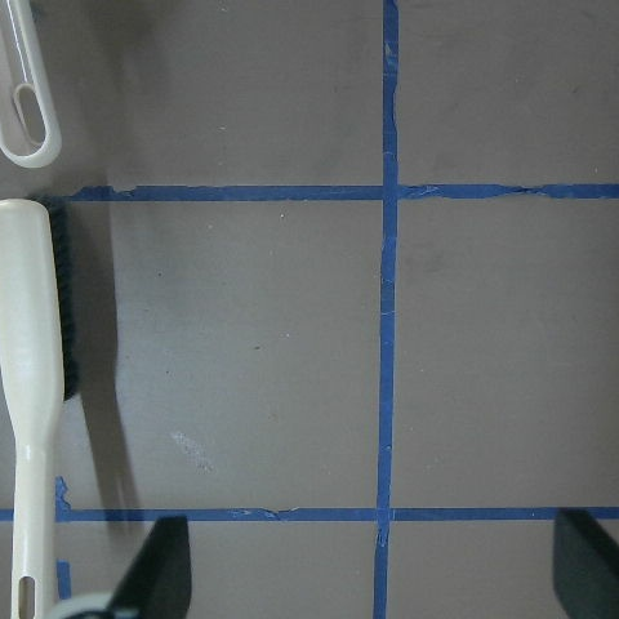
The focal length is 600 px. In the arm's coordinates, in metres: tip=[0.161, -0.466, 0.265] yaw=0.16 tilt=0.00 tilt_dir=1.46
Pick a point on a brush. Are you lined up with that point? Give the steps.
Brush: at (29, 258)
Spot straight below the gripper: (339, 349)
Offset right in the picture ≈ -0.190 m
Offset up in the picture ≈ 0.070 m
Picture right, in the arm's axes = (cos(yaw), sin(yaw)) = (cos(0.16), sin(0.16)) = (0.987, 0.159)
Picture up, in the arm's axes = (-sin(yaw), cos(yaw)) = (-0.159, 0.987)
Move = offset right × picture right + offset up × picture up = -0.190 × (0.987, 0.159) + 0.070 × (-0.159, 0.987) = (-0.199, 0.039) m
New position = tip + move = (0.161, -0.466) + (-0.199, 0.039) = (-0.038, -0.427) m
Length of the move = √((-0.199)² + 0.039²) = 0.203 m
Lined up (within 0.02 m)? 0.203 ≥ 0.02, so no
